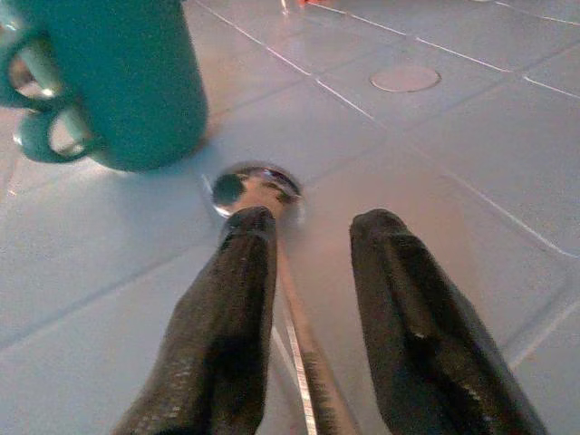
Give me the range from the camera to the point at (126, 159). (Unit: millimetres)
Answer:
184 millimetres
I'd like the distance from the camera to the spoon located at (257, 195). (Unit: millimetres)
Answer:
175 millimetres
Need to know if the point at (397, 125) is further from the camera than the point at (558, 198). Answer yes or no.
Answer:
yes
Does the point at (324, 132) fall at a range of less than 130 millimetres from the camera? Answer yes or no.
Answer:
no
